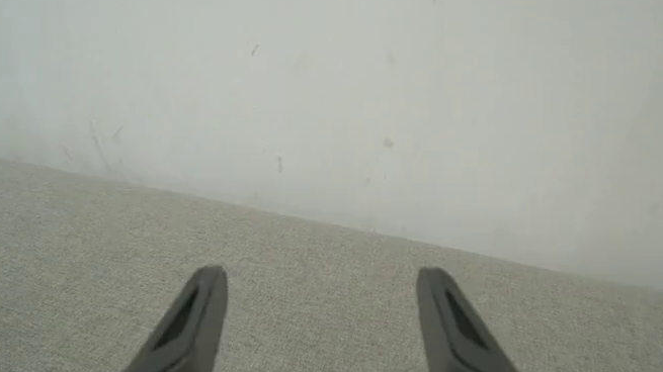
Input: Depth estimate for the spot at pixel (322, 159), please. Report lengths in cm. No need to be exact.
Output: 58
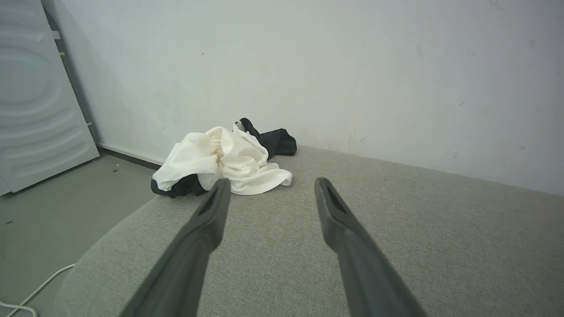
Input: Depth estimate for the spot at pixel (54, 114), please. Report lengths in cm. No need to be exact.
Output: 106
